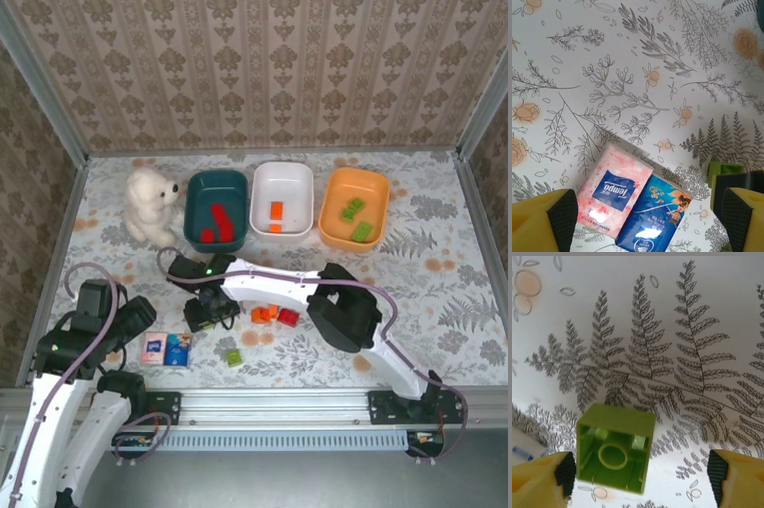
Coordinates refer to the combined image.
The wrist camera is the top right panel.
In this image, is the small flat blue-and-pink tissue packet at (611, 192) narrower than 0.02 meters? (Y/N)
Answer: N
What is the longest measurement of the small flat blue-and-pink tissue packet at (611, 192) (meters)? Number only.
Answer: 0.074
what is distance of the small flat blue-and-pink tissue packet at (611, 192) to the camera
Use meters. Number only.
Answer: 0.197
